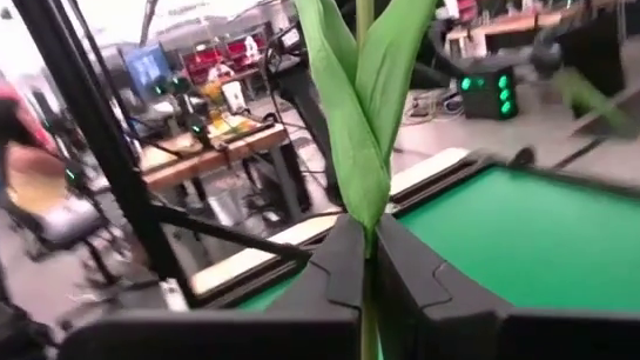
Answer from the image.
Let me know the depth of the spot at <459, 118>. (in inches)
I'd say 152.0in.
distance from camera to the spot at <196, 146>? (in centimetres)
That's 210.2cm.
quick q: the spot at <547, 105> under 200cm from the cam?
No.
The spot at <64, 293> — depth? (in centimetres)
288.3cm from the camera.
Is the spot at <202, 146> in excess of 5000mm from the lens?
No.
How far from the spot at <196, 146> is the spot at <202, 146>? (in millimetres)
67mm or so.
